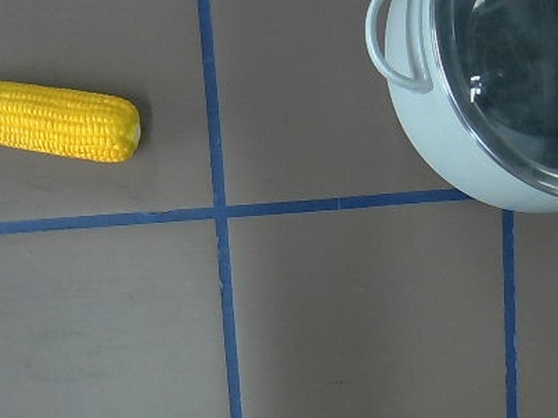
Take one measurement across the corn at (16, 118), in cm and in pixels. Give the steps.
Real span ≈ 4.5 cm
Edge pixels: (13, 145), (22, 85)
Span in pixels = √((22 − 13)² + (145 − 85)²) = 61 px
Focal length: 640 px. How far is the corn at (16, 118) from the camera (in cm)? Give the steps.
Depth = focal length × real span ÷ span in pixels = 640 × 4.5 ÷ 61 = 47.2 cm
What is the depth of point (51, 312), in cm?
52.9
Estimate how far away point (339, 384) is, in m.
0.548
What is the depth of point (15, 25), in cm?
50.1
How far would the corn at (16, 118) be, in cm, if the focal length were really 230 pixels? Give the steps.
Depth = focal length × real span ÷ span in pixels = 230 × 4.5 ÷ 61 = 17.0 cm
